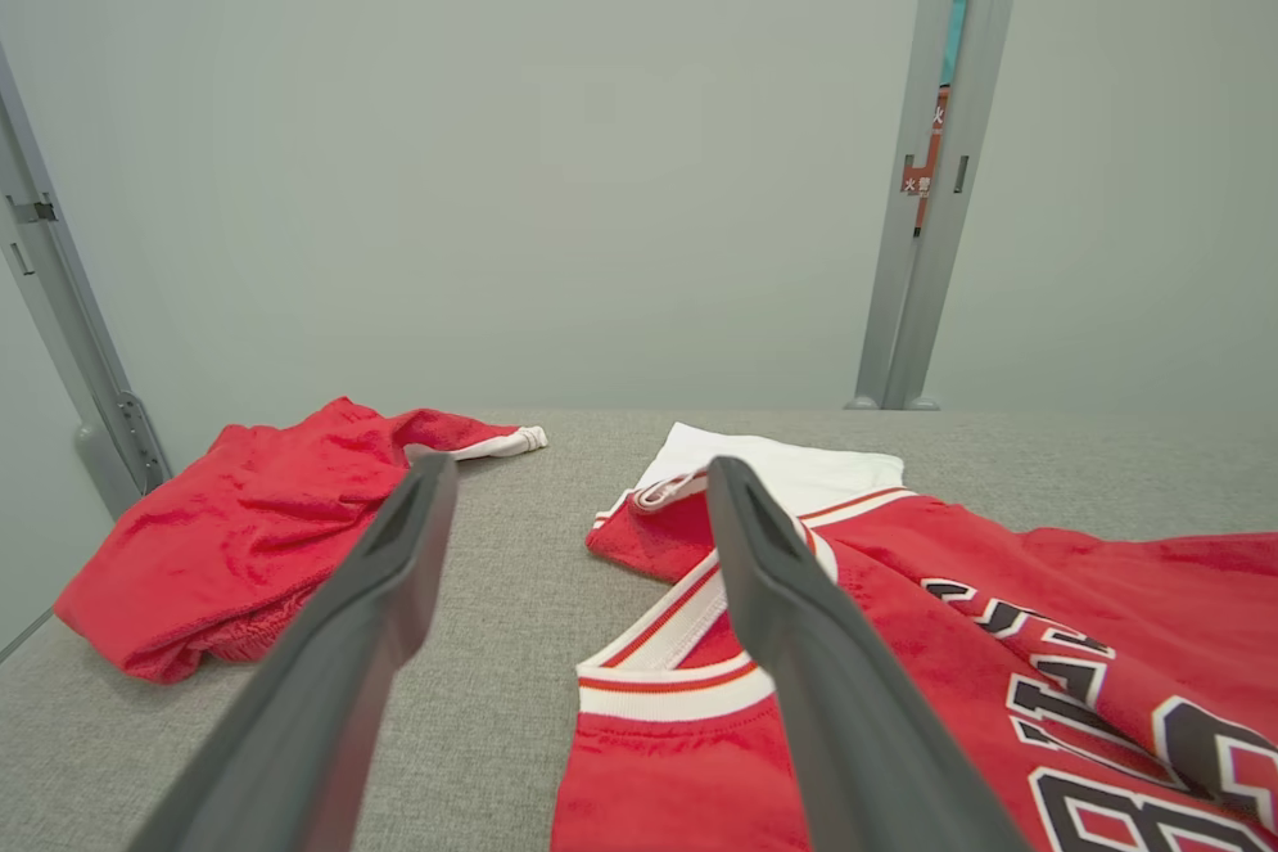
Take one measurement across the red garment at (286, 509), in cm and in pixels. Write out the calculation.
Actual span ≈ 18.1 cm
Opposite edges: (99, 650), (420, 410)
Span in the image = √((420 − 99)² + (650 − 410)²) = 401 px
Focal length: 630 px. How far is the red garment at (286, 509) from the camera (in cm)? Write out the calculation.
Distance from the camera = focal length × actual span / span in the image = 630 × 18.1 / 401 = 28.4 cm
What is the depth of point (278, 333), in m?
0.784
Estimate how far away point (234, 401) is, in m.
0.843
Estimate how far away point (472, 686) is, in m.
0.244
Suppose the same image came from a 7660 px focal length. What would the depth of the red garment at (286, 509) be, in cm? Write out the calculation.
Distance from the camera = focal length × actual span / span in the image = 7660 × 18.1 / 401 = 345.8 cm
